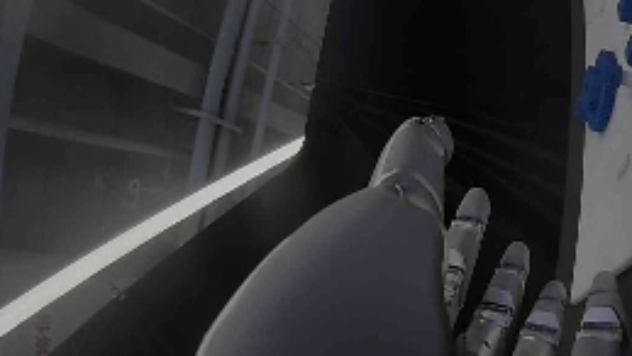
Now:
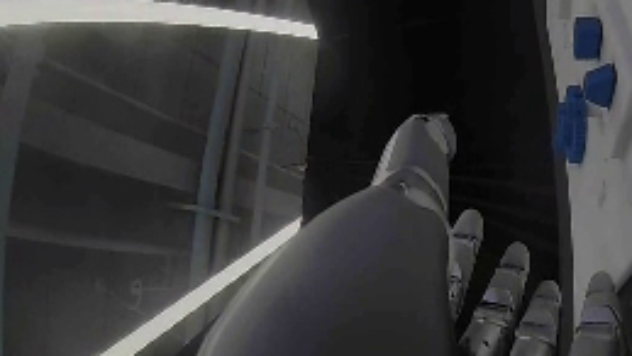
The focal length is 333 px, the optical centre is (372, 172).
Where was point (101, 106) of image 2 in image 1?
[111, 1]
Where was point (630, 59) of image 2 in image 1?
out of view
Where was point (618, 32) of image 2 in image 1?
out of view
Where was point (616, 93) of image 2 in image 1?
out of view
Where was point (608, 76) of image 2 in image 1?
out of view
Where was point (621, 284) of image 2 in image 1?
out of view
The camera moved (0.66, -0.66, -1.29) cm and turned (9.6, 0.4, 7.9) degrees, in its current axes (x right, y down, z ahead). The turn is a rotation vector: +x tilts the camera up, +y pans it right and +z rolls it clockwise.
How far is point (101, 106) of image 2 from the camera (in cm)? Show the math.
Match in image 1: (111, 1)
Lens distortion: too large to triangulate
Depth by eye: about 188.0 cm
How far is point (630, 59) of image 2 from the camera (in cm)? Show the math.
Match in image 1: out of view, so can't triangulate
Depth by eye: about 12.6 cm
